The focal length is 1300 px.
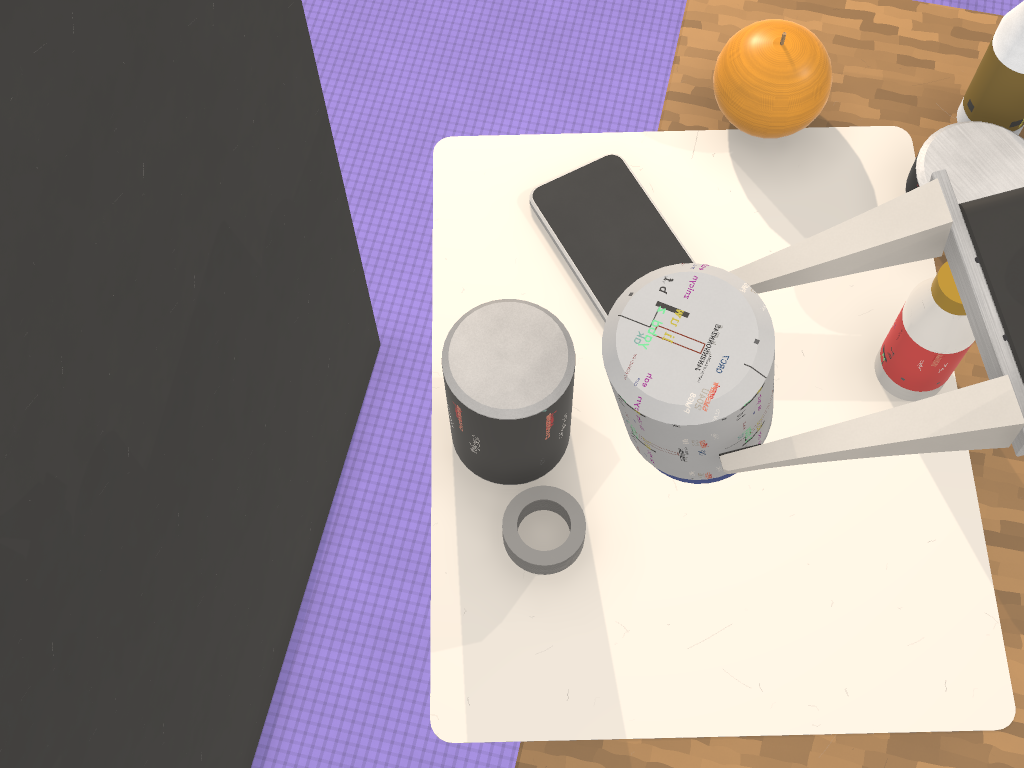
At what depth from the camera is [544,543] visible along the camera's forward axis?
0.783 m

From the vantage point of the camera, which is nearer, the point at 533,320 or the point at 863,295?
the point at 533,320

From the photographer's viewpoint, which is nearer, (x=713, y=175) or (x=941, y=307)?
(x=941, y=307)

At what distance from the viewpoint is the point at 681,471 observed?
21.54 inches

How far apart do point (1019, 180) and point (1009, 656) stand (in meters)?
0.308

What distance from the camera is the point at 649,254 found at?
0.858 metres

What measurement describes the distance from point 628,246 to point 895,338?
0.603 feet

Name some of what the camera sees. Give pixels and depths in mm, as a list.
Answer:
- jar [691,368]: 478 mm

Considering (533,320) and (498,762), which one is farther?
(498,762)

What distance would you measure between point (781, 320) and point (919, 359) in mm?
103

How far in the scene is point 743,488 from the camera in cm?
79.7

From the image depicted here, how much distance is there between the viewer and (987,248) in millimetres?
516

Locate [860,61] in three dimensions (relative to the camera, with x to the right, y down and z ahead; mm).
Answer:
(250, -232, 933)

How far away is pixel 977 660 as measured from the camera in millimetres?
751

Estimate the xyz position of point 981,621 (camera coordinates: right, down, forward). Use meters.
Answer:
(0.275, 0.139, 0.760)

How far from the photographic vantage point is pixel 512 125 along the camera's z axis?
6.207 feet

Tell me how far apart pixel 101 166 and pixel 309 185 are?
0.460m

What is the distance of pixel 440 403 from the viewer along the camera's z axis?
823 mm
